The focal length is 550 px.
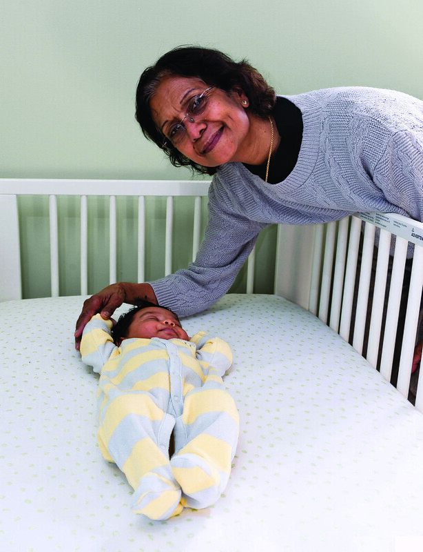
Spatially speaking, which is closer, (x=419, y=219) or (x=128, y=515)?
(x=128, y=515)

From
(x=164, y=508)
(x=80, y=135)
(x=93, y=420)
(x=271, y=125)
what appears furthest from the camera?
(x=80, y=135)

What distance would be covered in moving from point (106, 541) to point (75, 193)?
0.96 metres

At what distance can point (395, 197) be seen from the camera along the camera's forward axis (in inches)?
41.3

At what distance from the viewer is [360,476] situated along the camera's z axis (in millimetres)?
800

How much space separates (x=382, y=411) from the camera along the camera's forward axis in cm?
97

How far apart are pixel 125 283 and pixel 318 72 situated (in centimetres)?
84

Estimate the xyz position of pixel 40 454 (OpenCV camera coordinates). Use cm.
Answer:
(-26, 27, 83)

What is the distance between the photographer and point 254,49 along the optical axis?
1.54 meters

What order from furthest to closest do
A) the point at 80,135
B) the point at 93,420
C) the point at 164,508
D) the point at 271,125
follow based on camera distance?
the point at 80,135, the point at 271,125, the point at 93,420, the point at 164,508

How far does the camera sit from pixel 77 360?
3.74ft

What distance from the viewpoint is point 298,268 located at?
5.15 feet

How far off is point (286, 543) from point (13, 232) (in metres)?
1.07

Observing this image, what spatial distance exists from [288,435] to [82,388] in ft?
1.29

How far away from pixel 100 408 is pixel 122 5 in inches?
41.9

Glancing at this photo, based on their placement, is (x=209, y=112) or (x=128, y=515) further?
(x=209, y=112)

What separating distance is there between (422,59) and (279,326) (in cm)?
96

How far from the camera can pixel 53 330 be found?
1.26 m

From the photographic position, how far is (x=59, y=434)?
2.90ft

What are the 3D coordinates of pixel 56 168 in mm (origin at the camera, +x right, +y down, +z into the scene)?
(-428, -295, 1519)

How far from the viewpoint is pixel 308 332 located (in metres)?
1.30

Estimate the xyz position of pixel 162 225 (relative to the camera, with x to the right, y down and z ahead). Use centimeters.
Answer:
(-15, -15, 162)
